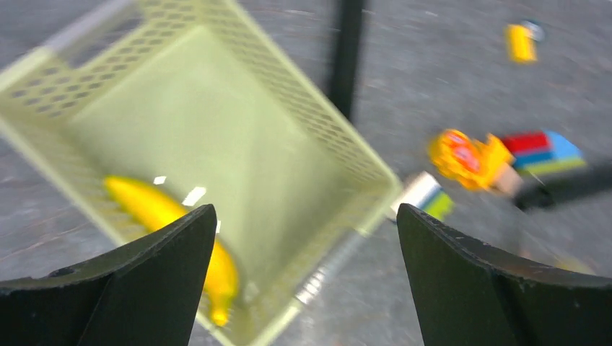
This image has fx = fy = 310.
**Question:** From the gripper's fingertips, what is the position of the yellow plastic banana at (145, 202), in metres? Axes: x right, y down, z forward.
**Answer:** (-0.148, 0.007, 0.132)

